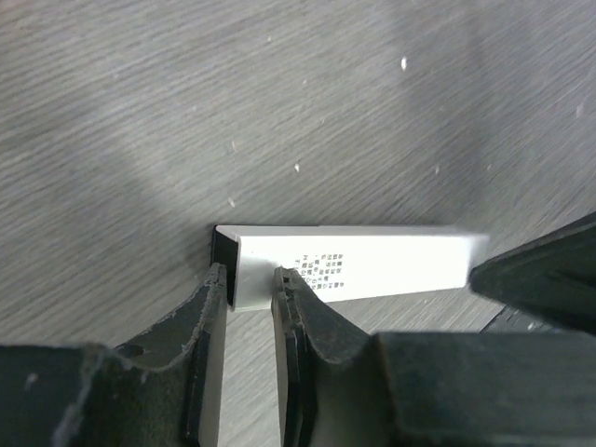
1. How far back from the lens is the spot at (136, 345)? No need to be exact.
7 centimeters or so.
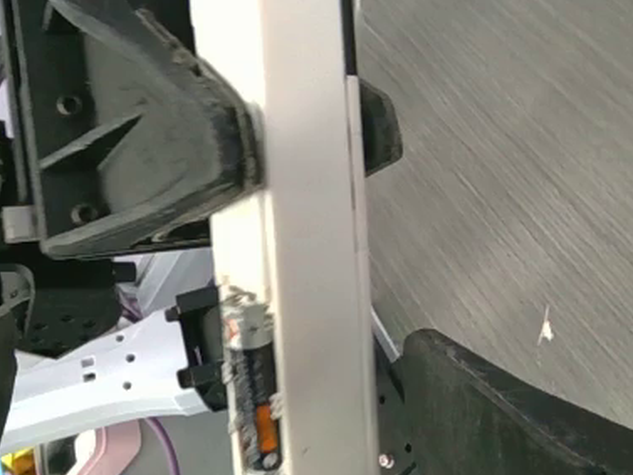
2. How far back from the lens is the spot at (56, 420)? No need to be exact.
44 centimeters or so.
